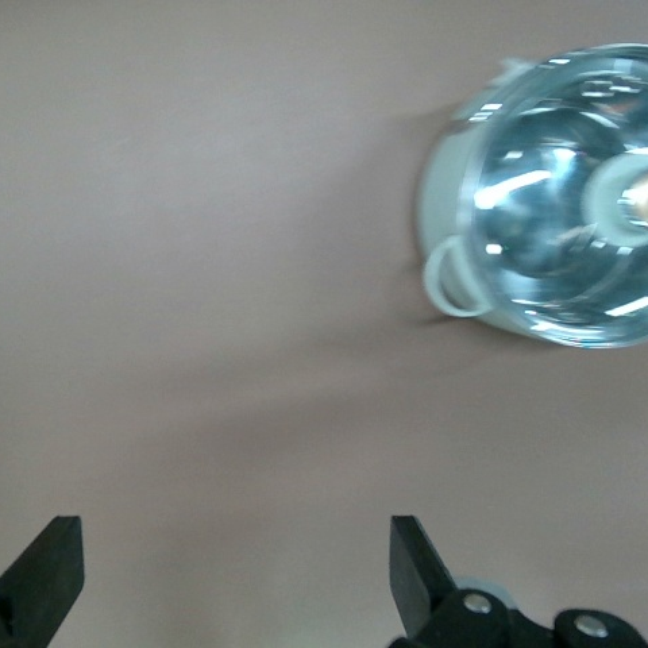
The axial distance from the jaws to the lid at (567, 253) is twelve inches.
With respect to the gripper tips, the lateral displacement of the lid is eleven inches right.
